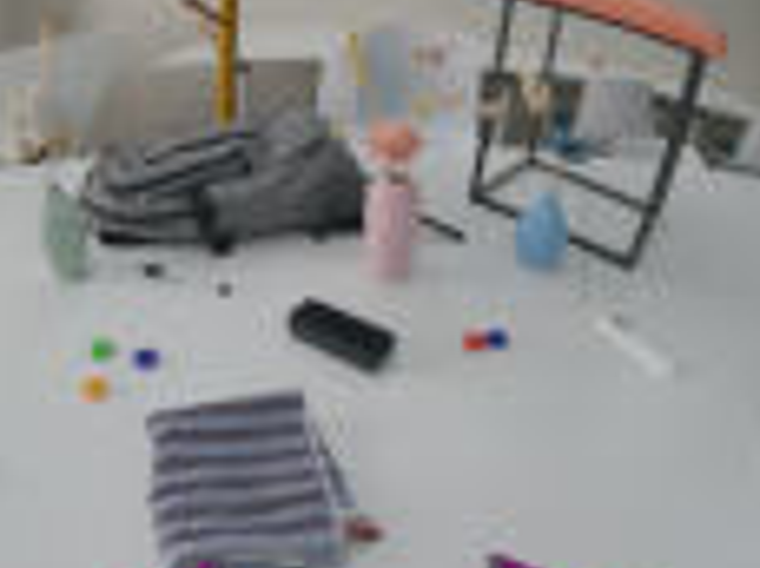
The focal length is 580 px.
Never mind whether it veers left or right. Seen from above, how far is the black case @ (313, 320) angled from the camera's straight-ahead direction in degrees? 65
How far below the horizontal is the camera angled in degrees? 33
